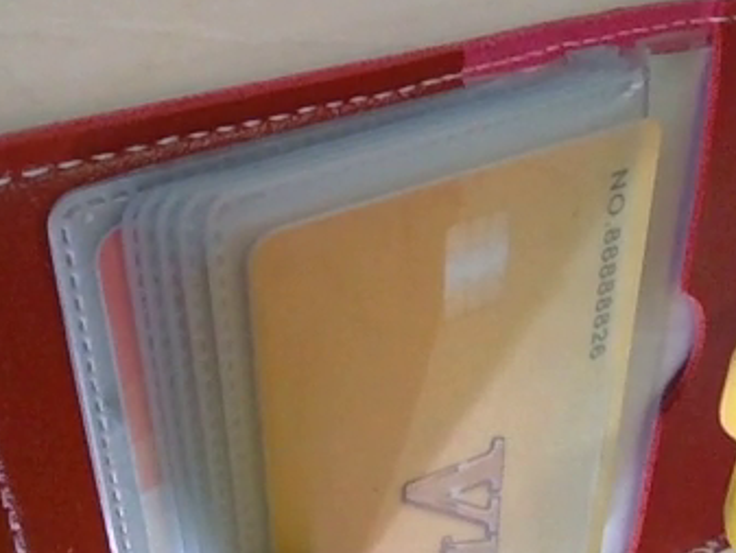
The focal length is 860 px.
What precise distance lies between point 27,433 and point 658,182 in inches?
3.36

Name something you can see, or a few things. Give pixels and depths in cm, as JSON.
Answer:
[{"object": "yellow credit card", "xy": [446, 401], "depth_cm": 9.3}]

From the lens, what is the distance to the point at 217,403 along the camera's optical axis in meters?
0.078

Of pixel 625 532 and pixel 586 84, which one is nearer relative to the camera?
pixel 586 84

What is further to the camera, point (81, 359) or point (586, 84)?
point (586, 84)

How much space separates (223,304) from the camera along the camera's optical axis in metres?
0.073

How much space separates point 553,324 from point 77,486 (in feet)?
0.182

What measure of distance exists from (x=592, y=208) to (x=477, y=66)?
2.1cm

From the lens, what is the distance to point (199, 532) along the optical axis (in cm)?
8.3

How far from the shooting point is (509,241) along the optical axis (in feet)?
0.303

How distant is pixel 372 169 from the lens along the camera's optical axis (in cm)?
7.8

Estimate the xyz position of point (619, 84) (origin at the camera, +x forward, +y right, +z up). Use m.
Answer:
(0.097, 0.027, 0.021)

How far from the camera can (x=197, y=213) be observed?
7.0 cm

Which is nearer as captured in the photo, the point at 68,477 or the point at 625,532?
the point at 68,477

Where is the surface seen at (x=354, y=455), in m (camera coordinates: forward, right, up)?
(0.088, -0.001, -0.018)

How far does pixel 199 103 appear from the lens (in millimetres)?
75

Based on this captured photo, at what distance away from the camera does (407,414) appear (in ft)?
0.296

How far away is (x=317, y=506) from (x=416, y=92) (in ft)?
0.142
